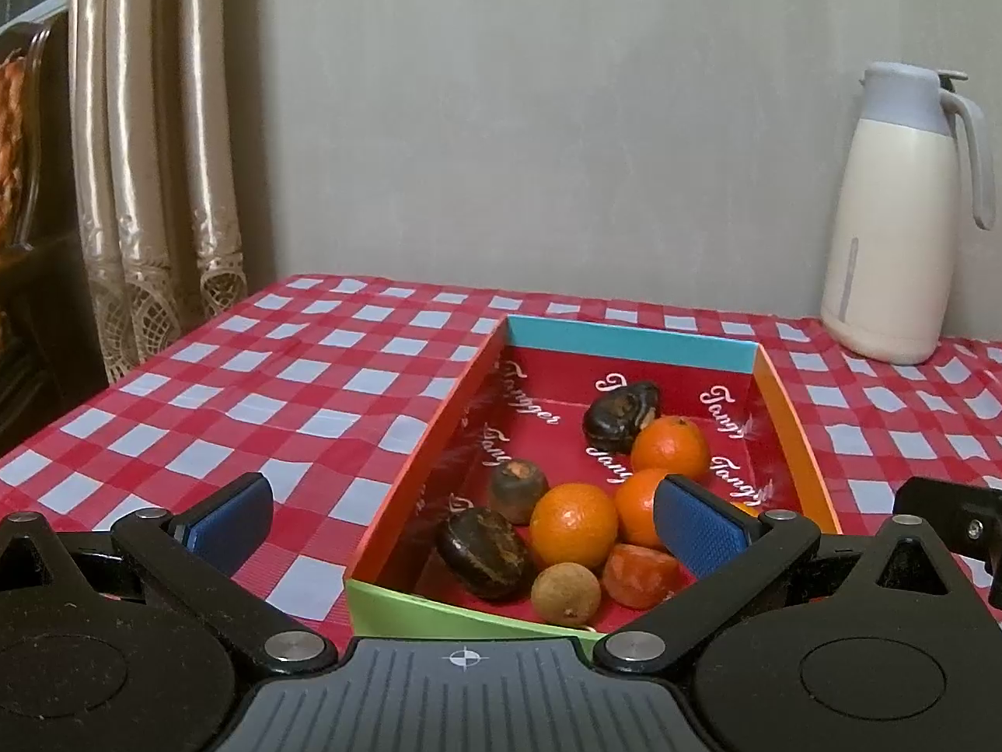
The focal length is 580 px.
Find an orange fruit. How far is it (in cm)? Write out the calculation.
Pixel: (575, 515)
Endpoints: (529, 523), (617, 526)
Apparent size = √((617 − 529)² + (526 − 523)²) = 88 px
Actual size ≈ 3.6 cm
Distance from the camera = focal length × actual size ÷ apparent size = 580 × 3.6 ÷ 88 = 23.7 cm
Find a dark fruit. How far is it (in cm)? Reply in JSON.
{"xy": [480, 547], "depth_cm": 21.6}
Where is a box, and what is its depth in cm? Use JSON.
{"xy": [524, 396], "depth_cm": 38.4}
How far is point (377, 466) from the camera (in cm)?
31.5
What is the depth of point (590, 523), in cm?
22.1
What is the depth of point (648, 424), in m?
0.291
